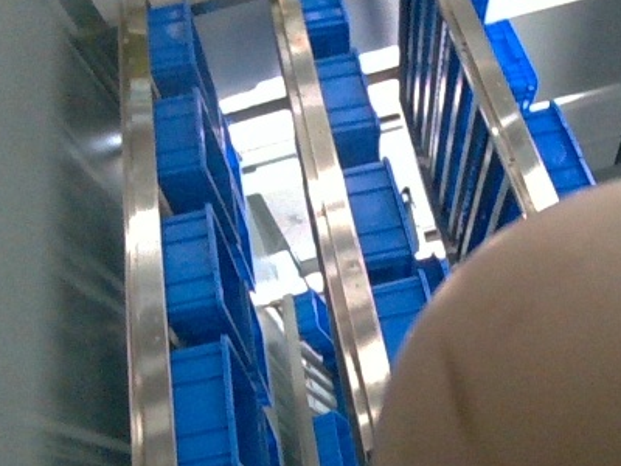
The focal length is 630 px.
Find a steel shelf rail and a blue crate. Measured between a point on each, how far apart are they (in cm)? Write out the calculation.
Steel shelf rail: pixel (334, 213), depth ≈ 172.1 cm
Blue crate: pixel (388, 238), depth ≈ 170.5 cm
Gap across the image ≈ 16.5 cm
Depth gap = 172.1 − 170.5 = 1.6 cm
Total distance = √(gap across the image² + depth gap²) = √(16.5² + 1.6²) = 16.6 cm
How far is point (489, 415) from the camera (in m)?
0.069
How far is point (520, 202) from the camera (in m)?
1.607
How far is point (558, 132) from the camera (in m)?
1.810
